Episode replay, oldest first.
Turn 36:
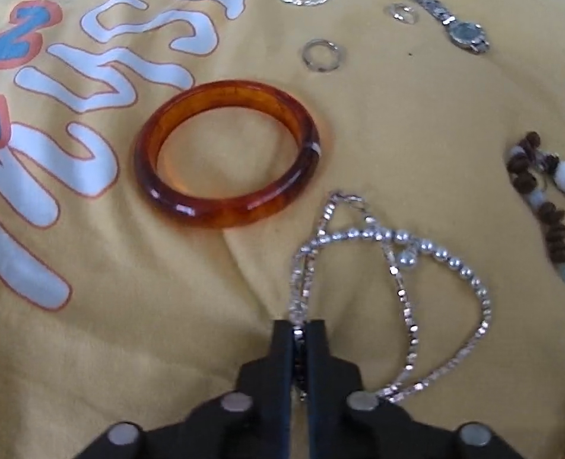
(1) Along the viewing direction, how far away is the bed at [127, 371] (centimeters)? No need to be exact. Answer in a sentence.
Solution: The picture puts the bed at [127, 371] at a depth of 11 cm.
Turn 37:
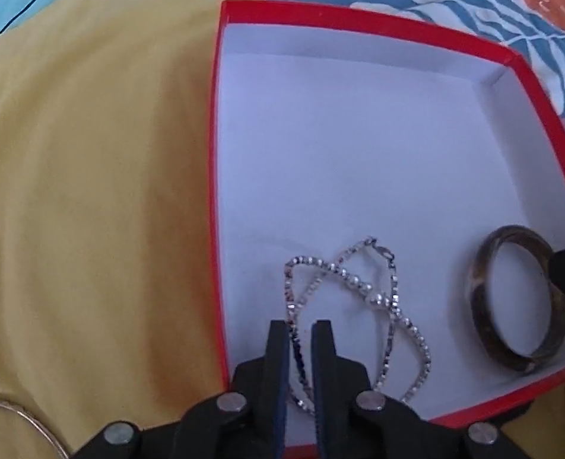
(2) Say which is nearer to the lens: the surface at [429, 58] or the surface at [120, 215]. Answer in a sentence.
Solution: Between the surface at [429, 58] and the surface at [120, 215], the lens is nearest to the surface at [120, 215].
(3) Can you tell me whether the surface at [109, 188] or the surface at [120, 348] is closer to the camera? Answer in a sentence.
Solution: Out of the surface at [109, 188] and the surface at [120, 348], closest to the camera is the surface at [120, 348].
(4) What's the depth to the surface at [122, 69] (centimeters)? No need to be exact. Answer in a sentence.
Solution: In this image, the depth of the surface at [122, 69] is roughly 18 cm.
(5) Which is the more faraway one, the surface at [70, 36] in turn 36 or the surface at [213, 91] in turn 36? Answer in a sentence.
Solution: Of the surface at [70, 36] in turn 36 and the surface at [213, 91] in turn 36, the more distant from the viewpoint is the surface at [70, 36] in turn 36.
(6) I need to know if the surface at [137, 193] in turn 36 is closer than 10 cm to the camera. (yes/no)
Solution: no
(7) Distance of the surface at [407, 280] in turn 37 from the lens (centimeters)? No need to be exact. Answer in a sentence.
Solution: Measured from the camera, the surface at [407, 280] in turn 37 is 15 cm away.
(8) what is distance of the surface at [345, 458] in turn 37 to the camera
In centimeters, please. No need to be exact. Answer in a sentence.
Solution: The distance between the lens and the surface at [345, 458] in turn 37 is 6 cm.
